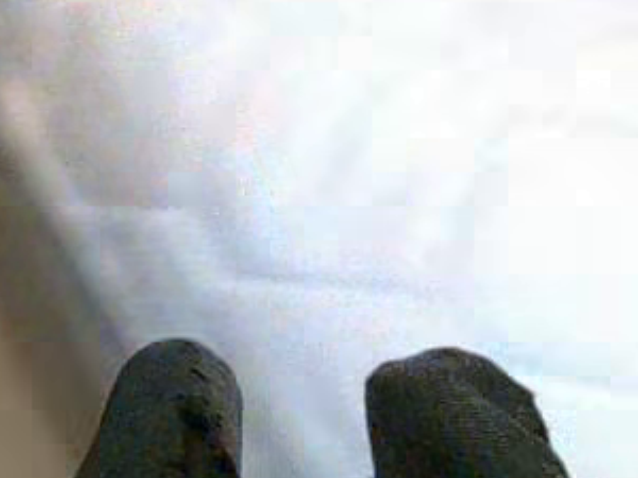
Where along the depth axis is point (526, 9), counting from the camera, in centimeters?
38.9
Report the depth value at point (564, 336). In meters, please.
0.281
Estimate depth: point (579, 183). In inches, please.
12.6
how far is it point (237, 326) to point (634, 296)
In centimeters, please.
13.9
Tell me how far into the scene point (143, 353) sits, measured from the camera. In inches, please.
3.7
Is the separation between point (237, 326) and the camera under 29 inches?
Yes
